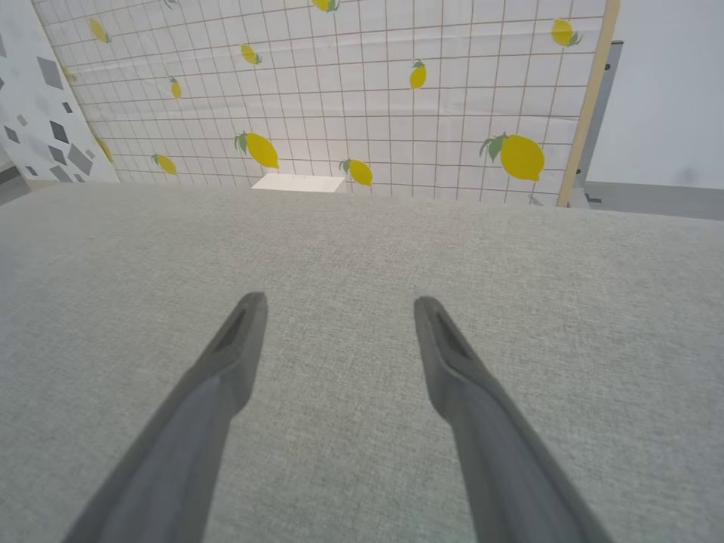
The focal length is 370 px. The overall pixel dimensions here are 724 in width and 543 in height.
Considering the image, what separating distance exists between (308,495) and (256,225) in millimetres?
207

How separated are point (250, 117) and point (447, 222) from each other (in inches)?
27.33

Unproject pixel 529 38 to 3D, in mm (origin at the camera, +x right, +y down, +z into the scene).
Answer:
(258, -359, 586)

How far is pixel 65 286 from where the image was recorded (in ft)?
0.80

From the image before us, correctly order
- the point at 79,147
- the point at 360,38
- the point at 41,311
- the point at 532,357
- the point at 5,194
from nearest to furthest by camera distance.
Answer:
the point at 532,357, the point at 41,311, the point at 360,38, the point at 79,147, the point at 5,194

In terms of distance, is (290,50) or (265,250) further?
(290,50)

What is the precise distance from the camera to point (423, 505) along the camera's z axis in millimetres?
130

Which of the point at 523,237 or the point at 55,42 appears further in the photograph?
the point at 55,42

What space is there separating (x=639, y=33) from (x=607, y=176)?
0.893ft

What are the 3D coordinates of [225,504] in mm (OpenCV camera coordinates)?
(-50, 86, 132)

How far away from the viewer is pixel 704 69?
67.6cm

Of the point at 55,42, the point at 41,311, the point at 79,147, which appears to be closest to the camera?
the point at 41,311

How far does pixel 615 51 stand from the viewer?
68.2cm

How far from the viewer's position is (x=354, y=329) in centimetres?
19.6

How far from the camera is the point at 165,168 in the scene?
99.1 cm

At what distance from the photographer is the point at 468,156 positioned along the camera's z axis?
28.59 inches

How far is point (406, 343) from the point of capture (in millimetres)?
186

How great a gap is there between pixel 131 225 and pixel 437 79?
568 millimetres

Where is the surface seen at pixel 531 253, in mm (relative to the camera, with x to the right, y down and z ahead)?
(105, -11, 241)

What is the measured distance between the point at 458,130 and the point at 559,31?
7.94 inches

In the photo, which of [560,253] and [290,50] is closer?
[560,253]

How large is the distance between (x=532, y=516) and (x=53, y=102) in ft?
4.48

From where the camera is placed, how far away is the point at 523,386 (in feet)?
0.54
